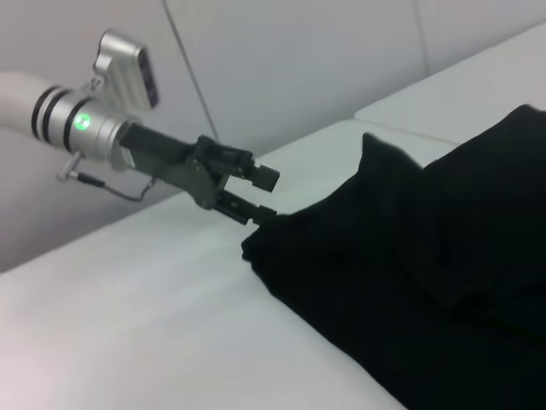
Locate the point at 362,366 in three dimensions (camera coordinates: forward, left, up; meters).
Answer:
(0.346, -0.056, -0.106)

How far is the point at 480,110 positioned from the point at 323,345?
440 millimetres

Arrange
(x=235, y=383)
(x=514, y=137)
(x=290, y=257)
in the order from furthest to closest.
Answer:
1. (x=514, y=137)
2. (x=290, y=257)
3. (x=235, y=383)

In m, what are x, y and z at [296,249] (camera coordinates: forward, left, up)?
(0.494, -0.017, -0.042)

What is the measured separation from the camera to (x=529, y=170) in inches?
19.70

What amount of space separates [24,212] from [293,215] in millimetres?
432

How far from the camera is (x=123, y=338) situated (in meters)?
0.466

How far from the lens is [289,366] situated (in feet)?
1.214

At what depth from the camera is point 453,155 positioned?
1.887ft

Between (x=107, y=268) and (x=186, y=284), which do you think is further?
(x=107, y=268)

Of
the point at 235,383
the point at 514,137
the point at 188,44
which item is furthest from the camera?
the point at 188,44

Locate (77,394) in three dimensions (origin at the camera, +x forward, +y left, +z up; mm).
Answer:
(417, 161, -150)

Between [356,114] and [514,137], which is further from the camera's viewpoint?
[356,114]

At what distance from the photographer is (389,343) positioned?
13.99 inches

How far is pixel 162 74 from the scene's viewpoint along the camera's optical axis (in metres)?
0.763

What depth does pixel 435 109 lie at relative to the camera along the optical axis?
73.0 centimetres

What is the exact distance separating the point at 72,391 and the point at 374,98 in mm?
666

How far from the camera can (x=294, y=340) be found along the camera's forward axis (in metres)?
0.393

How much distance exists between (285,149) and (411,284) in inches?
16.39

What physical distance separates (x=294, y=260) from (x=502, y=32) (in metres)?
0.694

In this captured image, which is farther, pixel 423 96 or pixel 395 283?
pixel 423 96

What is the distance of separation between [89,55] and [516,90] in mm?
584

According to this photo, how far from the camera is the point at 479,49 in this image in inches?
36.52
